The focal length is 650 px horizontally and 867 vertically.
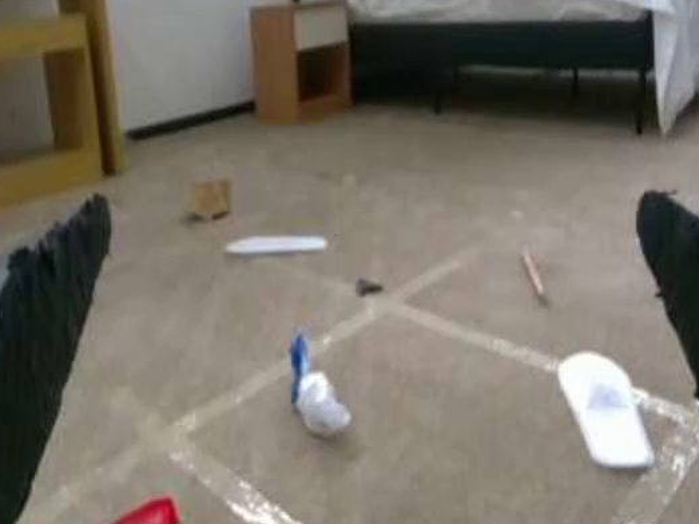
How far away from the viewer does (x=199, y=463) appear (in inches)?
37.97

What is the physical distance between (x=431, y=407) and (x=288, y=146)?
1.83 m

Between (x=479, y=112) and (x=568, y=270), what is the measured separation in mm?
1690

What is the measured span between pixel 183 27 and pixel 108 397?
7.534 feet

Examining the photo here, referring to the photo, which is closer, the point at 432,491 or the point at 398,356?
the point at 432,491

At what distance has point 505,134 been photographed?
2.65 metres

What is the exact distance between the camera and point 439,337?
1.24 metres

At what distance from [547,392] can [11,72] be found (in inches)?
95.40

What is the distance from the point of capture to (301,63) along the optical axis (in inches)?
128.01

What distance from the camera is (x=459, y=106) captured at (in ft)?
10.56

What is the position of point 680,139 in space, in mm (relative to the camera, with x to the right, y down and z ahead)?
(1194, -334, 2372)

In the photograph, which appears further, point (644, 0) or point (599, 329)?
point (644, 0)

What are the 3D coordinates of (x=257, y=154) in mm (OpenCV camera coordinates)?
(-381, -335, 2645)

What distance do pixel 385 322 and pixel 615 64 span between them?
1680 millimetres

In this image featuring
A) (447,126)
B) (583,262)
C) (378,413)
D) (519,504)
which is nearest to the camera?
(519,504)

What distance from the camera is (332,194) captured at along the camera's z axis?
2094 mm

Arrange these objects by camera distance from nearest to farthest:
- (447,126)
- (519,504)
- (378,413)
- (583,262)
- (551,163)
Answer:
(519,504)
(378,413)
(583,262)
(551,163)
(447,126)

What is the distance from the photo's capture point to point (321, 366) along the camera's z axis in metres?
1.17

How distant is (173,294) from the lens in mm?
1497

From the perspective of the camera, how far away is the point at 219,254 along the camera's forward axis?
1.70 m

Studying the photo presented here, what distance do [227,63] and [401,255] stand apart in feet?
6.74

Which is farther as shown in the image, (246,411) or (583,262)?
(583,262)

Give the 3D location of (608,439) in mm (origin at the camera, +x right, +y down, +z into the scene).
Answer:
(364, 186, 937)
